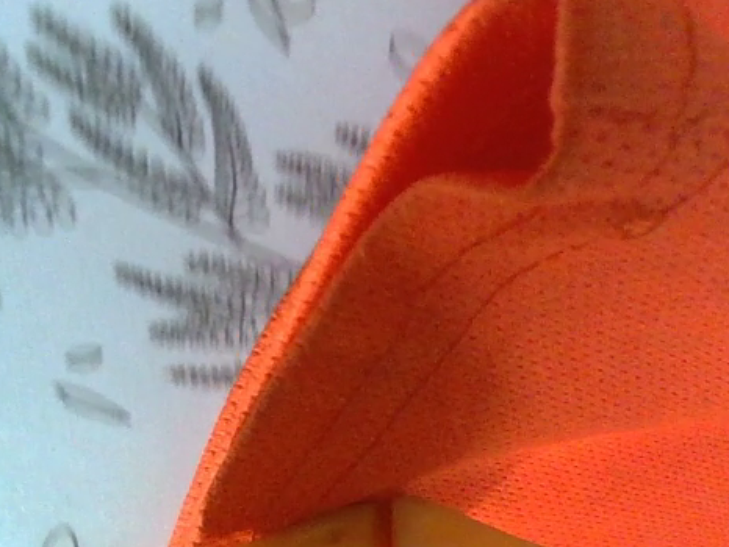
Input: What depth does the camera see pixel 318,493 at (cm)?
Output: Approximately 8.1cm.
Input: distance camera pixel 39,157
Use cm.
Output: 6.4cm from the camera.
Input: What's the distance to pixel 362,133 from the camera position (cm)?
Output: Close to 7.4cm.
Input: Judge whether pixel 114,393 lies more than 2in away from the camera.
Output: yes
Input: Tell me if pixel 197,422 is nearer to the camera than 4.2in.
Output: yes
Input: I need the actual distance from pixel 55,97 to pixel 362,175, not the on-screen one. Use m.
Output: Around 0.034m, point to point.
